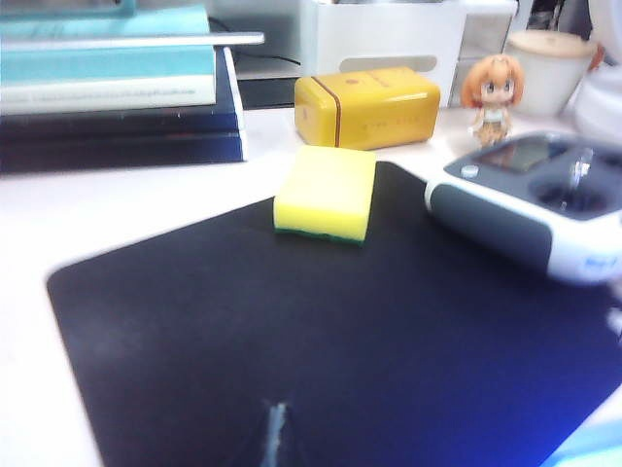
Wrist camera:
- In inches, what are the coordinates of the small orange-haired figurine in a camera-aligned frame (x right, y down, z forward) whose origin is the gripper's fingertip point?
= (6.8, -7.1, 12.6)
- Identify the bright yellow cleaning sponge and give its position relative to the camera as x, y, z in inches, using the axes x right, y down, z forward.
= (0.1, -1.0, 13.0)
